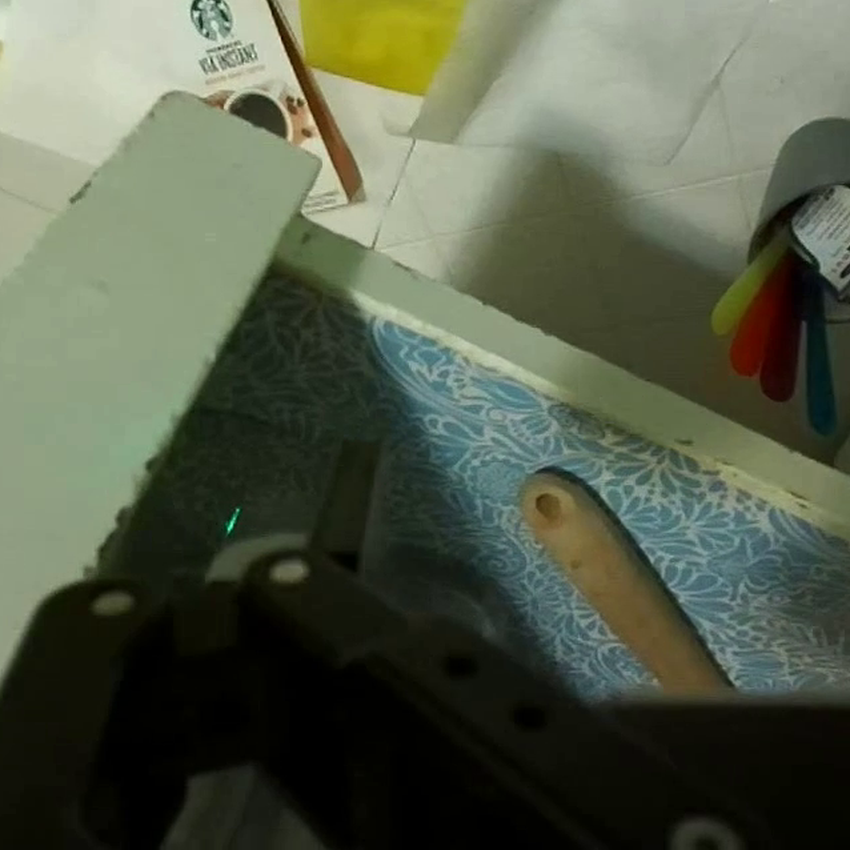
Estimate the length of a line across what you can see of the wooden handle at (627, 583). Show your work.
Real size ≈ 2.3 cm
Opposite edges: (596, 609), (650, 566)
Size in the image = √((650 − 596)² + (609 − 566)²) = 69 px
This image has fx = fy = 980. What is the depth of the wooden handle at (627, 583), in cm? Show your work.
Distance = focal length × real size ÷ size in the image = 980 × 2.3 ÷ 69 = 32.7 cm
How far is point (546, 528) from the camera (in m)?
0.306
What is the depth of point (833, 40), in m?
0.558
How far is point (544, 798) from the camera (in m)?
0.074
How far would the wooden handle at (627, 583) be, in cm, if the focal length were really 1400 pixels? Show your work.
Distance = focal length × real size ÷ size in the image = 1400 × 2.3 ÷ 69 = 46.7 cm
